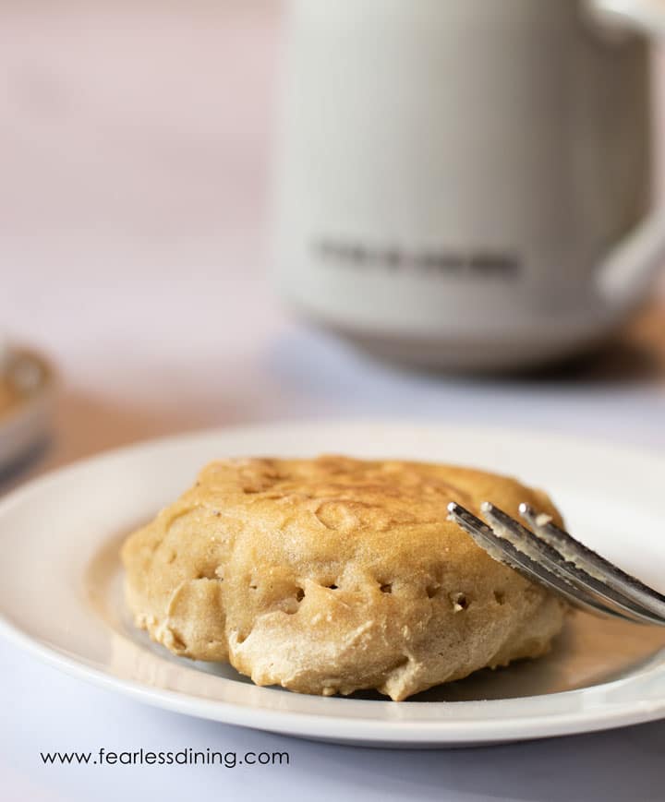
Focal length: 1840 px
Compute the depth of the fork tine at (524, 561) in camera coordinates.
35.5 cm
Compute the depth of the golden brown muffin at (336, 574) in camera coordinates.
35.3 cm
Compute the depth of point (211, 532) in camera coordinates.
36.5 cm
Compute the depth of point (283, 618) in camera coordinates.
34.9 cm
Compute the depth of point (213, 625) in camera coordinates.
35.5 cm
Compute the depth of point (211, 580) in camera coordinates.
36.1 cm
